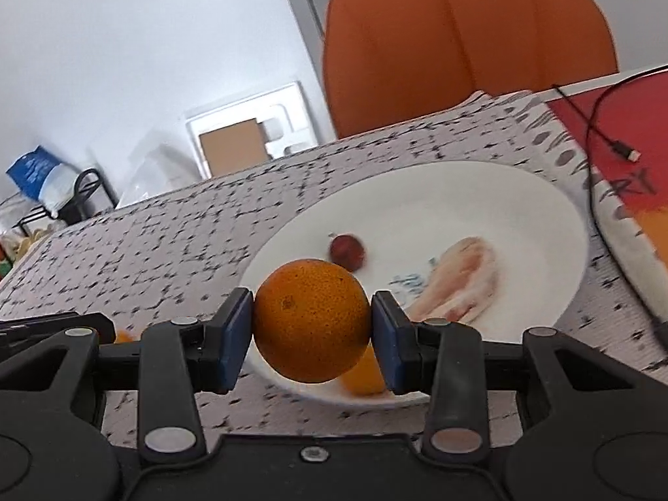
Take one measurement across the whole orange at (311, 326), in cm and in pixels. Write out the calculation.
True size ~ 3.4 cm
Endpoints: (311, 259), (311, 383)
Apparent size = 383 - 259 = 124 px
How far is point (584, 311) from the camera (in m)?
0.222
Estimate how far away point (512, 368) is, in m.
0.084
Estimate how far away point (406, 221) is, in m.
0.334
